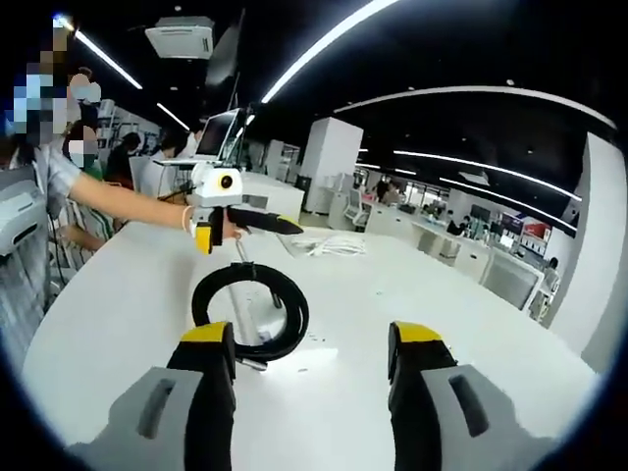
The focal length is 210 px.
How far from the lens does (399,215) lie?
2.80m

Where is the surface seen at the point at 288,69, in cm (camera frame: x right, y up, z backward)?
(-36.9, 258.3, -244.5)

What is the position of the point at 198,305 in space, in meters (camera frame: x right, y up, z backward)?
(-0.089, -0.054, -0.138)

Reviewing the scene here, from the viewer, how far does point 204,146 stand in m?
0.84

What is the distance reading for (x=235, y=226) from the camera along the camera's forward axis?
0.35 meters

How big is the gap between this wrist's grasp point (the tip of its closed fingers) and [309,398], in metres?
0.12

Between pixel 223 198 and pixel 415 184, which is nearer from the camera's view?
pixel 223 198

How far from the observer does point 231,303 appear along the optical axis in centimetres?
28.0

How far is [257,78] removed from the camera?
10.092ft

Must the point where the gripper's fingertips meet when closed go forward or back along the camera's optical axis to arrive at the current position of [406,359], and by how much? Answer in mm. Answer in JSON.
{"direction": "back", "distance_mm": 60}

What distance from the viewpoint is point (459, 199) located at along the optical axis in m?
3.94

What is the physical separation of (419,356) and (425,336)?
17 mm

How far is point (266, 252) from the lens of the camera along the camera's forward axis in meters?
0.49

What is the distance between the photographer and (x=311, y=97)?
368.0cm

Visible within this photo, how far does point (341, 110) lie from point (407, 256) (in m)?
4.25

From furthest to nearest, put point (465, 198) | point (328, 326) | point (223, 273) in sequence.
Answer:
point (465, 198)
point (328, 326)
point (223, 273)

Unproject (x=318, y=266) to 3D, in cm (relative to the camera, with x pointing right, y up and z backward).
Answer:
(1.3, -7.3, -48.8)

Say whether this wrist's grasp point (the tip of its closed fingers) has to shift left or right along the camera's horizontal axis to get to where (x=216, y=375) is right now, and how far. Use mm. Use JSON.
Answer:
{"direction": "left", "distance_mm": 48}

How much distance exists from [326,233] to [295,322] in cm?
65.1

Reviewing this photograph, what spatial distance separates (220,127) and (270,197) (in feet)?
4.45

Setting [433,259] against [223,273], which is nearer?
[223,273]

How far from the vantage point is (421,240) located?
260.6 cm

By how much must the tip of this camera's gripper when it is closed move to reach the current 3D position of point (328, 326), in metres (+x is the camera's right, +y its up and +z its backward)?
(0.012, -0.079, -0.159)

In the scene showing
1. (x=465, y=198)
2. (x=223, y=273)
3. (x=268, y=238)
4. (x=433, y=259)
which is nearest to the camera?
(x=223, y=273)

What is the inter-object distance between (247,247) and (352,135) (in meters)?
4.90

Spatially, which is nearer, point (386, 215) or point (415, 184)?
point (386, 215)

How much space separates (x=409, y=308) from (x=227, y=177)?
42.6 cm
